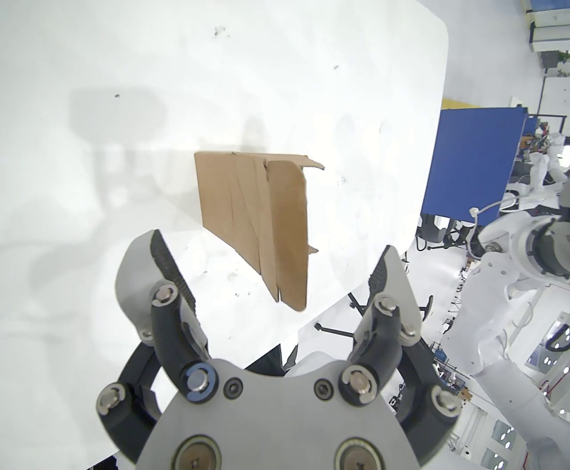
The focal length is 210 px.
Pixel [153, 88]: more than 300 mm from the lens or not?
no

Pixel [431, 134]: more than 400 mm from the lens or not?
yes

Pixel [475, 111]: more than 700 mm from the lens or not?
yes

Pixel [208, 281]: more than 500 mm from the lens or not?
no

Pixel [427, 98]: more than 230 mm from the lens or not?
yes

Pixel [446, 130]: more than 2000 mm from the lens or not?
no

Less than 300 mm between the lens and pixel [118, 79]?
yes

